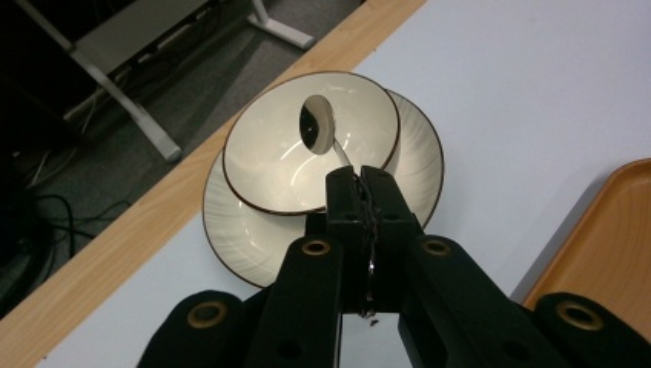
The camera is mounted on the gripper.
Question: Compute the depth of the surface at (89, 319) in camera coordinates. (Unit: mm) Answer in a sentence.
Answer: It's roughly 266 millimetres from the lens.

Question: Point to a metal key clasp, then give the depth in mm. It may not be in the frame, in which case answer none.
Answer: none

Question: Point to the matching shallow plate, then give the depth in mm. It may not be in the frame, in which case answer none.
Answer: (247, 236), 249 millimetres

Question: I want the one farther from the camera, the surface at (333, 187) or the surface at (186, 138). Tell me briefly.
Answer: Farther: the surface at (186, 138)

